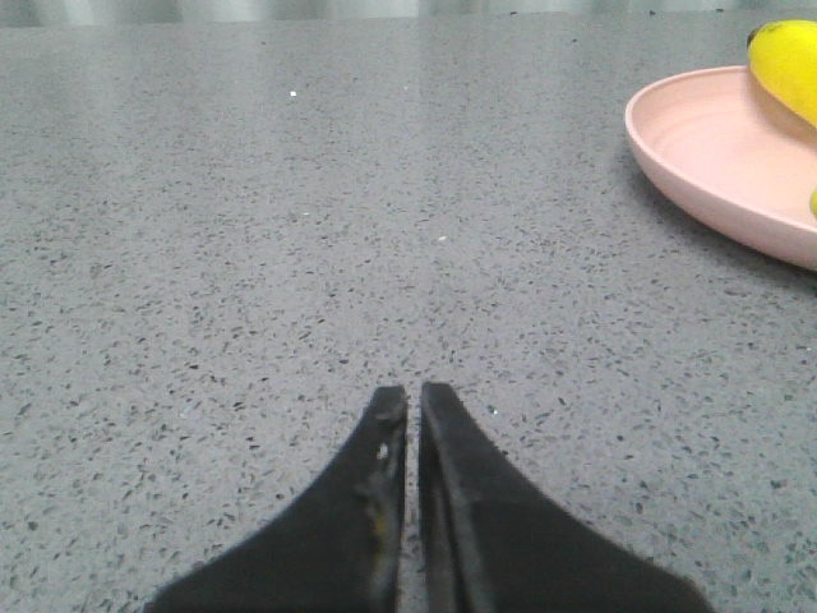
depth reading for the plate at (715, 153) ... 32.0 cm
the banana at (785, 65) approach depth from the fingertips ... 23.2 cm
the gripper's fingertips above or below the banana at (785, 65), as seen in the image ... below
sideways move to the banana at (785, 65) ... right 19.0 cm
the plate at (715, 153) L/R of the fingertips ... right
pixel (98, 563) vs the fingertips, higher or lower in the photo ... lower
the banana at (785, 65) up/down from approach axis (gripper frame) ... up 6.1 cm
